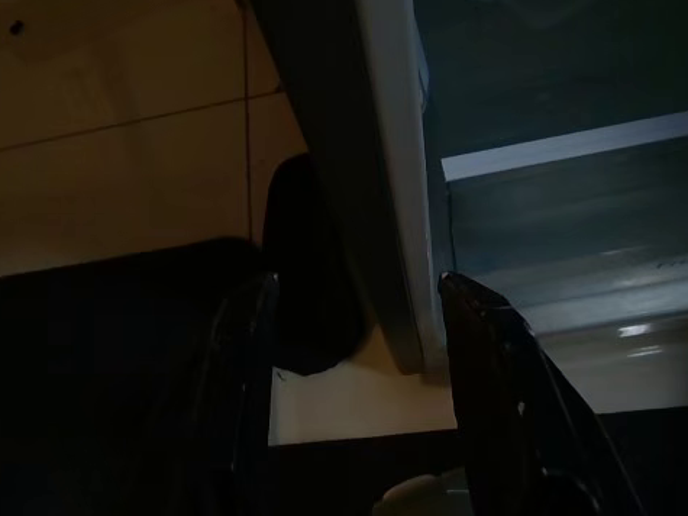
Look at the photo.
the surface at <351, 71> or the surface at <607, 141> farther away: the surface at <607, 141>
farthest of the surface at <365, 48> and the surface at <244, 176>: the surface at <244, 176>
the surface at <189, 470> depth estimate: 6.6 cm
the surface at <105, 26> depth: 82.1 cm
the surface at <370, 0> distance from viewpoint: 12.8 cm
